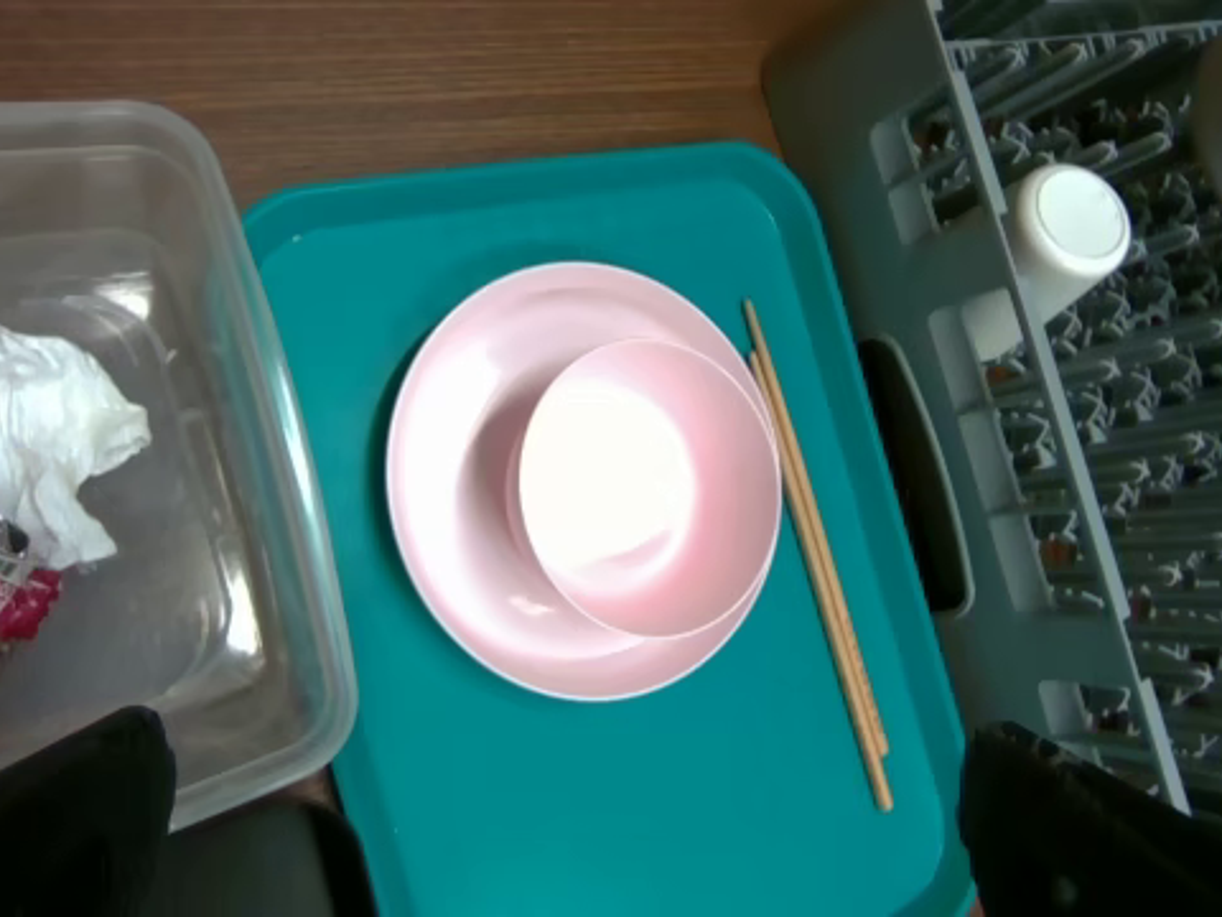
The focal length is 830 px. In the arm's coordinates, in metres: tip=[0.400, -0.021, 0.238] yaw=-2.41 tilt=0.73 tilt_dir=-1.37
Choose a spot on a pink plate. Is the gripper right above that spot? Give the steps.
Pink plate: at (563, 306)
Spot straight below the gripper: (346, 657)
Gap right in the picture ≈ 0.101 m
Gap up in the picture ≈ 0.142 m
Picture right, in the arm's axes = (cos(yaw), sin(yaw)) = (cos(-2.41), sin(-2.41)) = (-0.744, -0.668)
Picture up, in the arm's axes = (-sin(yaw), cos(yaw)) = (0.668, -0.744)
Move = gap right × picture right + gap up × picture up = 0.101 × (-0.744, -0.668) + 0.142 × (0.668, -0.744) = (0.020, -0.173) m
Goal = tip + move = (0.400, -0.021) + (0.020, -0.173) = (0.420, -0.194) m
Length of the move = √(0.020² + (-0.173)²) = 0.174 m
Lined up (within 0.02 m)? 0.174 ≥ 0.02, so no
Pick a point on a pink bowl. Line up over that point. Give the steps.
Pink bowl: at (650, 480)
Spot straight below the gripper: (346, 657)
Gap right in the picture ≈ 0.148 m
Gap up in the picture ≈ 0.069 m
Picture right, in the arm's axes = (cos(yaw), sin(yaw)) = (cos(-2.41), sin(-2.41)) = (-0.744, -0.668)
Picture up, in the arm's axes = (-sin(yaw), cos(yaw)) = (0.668, -0.744)
Move = gap right × picture right + gap up × picture up = 0.148 × (-0.744, -0.668) + 0.069 × (0.668, -0.744) = (-0.064, -0.150) m
Goal = tip + move = (0.400, -0.021) + (-0.064, -0.150) = (0.336, -0.171) m
Length of the move = √((-0.064)² + (-0.150)²) = 0.163 m
Lined up before moving (within 0.02 m)? 0.163 ≥ 0.02, so no
